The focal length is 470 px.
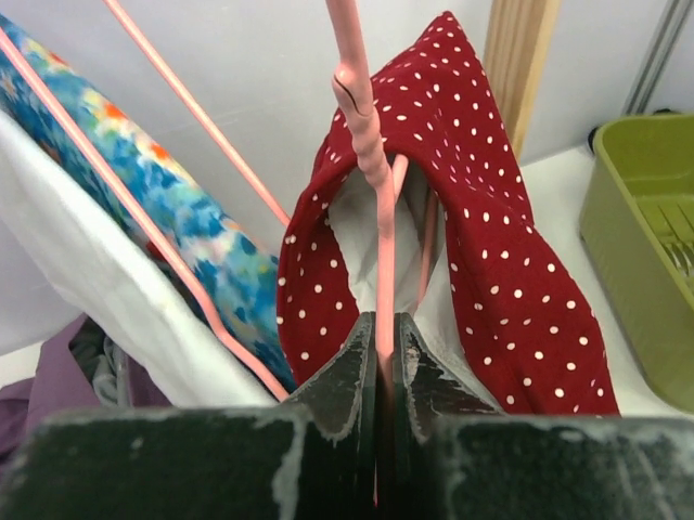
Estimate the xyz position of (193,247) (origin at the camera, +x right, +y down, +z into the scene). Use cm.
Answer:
(-7.2, -0.6, 22.9)

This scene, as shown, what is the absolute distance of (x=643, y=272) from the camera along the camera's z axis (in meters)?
0.493

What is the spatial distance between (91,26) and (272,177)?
9.71 inches

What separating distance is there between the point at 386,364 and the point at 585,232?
2.131ft

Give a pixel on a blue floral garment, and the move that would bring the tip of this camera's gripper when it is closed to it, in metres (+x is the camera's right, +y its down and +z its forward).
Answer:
[176,216], offset (-0.094, -0.040, 0.083)

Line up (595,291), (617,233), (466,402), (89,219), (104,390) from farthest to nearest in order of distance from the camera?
(595,291) > (617,233) > (104,390) > (89,219) > (466,402)

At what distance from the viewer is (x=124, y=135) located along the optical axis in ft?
0.793

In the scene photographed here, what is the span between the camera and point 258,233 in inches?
26.49

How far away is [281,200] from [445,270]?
1.621ft

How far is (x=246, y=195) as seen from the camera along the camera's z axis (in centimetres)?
62.1

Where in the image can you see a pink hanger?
(371,152)

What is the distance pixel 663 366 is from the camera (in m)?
0.484

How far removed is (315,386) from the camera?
0.287 feet

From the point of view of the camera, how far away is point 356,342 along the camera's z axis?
11.2cm

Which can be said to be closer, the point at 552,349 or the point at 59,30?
the point at 552,349

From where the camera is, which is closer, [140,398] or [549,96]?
[140,398]

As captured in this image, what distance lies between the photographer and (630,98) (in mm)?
809

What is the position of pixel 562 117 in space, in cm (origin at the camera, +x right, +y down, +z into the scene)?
(36.9, -24.5, 76.9)

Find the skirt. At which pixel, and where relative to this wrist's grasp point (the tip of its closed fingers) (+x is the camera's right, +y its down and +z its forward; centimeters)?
[489, 216], offset (4.0, -3.6, 2.1)

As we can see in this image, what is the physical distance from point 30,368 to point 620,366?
2.394 ft
